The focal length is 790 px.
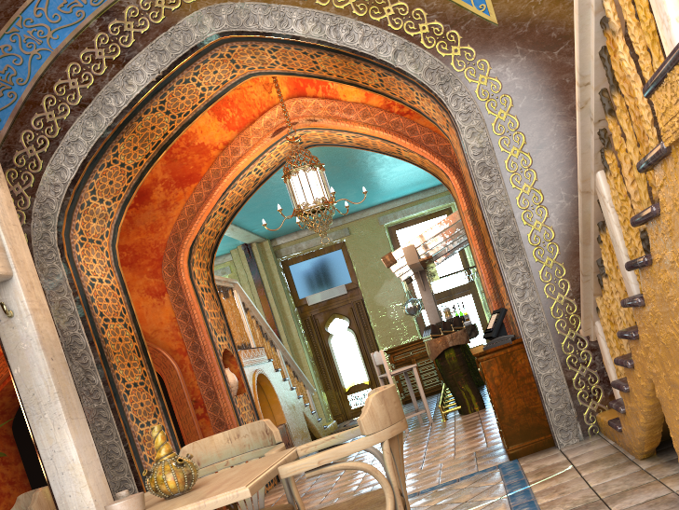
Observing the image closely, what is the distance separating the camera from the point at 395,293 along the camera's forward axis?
18091 millimetres

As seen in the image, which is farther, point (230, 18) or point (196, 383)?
point (196, 383)

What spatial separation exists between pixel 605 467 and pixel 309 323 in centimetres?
1328

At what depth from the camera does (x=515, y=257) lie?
22.6 feet

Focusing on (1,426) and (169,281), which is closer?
(169,281)

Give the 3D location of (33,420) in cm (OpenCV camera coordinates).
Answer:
(-183, 103, 523)

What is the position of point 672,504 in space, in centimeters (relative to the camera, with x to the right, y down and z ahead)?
(185, 138, 405)

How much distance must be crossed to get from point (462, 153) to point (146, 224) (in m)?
4.96

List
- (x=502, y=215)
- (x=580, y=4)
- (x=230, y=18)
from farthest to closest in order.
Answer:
(x=230, y=18), (x=502, y=215), (x=580, y=4)

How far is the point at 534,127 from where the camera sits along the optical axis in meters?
7.05

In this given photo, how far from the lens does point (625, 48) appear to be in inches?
133

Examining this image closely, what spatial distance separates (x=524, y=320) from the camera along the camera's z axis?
22.3 feet

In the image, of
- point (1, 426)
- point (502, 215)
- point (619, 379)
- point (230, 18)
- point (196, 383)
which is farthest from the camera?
point (1, 426)

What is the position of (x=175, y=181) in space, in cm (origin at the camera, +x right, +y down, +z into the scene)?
(-203, -90, 1081)

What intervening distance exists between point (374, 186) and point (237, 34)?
28.6 feet

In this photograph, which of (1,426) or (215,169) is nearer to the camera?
(215,169)

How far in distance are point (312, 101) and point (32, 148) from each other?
3770mm

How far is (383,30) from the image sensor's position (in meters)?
7.22

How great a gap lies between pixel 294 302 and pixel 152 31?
37.1 ft

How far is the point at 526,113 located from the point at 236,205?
5.46 metres

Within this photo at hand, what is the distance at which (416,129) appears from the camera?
10.4 m

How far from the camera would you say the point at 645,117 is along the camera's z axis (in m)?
3.32

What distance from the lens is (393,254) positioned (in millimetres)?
11583
